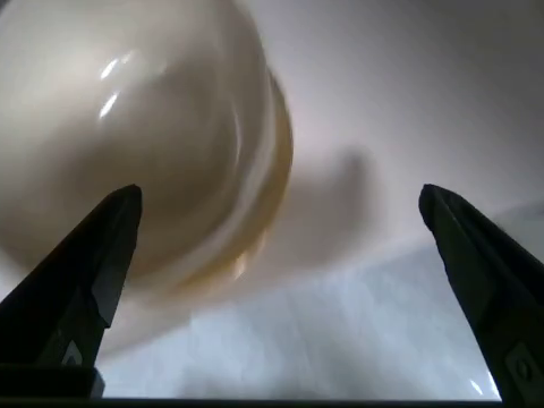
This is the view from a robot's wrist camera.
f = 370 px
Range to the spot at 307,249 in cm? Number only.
19.2
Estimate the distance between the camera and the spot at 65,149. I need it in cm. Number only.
17.4
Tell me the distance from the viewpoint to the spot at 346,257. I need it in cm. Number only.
18.6
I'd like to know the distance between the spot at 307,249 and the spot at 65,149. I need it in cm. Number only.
12.9
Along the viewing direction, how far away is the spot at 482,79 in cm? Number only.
17.3
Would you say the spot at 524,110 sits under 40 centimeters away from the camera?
Yes.
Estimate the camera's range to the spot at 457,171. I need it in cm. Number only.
17.4
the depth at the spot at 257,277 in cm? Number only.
19.7
